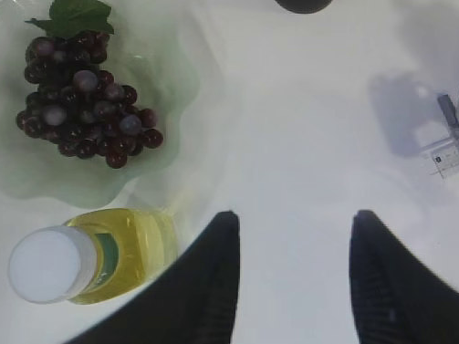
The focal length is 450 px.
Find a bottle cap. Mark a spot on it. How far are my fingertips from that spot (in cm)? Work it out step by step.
Where the fingertips would meet: pixel (296, 242), depth ≈ 12.0 cm
Bottle cap: pixel (53, 262), depth ≈ 23.9 cm
Ahead = object depth - fingertip depth = 23.9 - 12.0 = 11.9 cm
Right of the fingertips ≈ -12.6 cm
Down from the fingertips ≈ 4.1 cm
Distance = √(ahead² + right² + down²) = √(11.9² + (-12.6)² + 4.1²) = 17.8 cm
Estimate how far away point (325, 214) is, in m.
0.453
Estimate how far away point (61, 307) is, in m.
0.423
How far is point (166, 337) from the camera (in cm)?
6.6
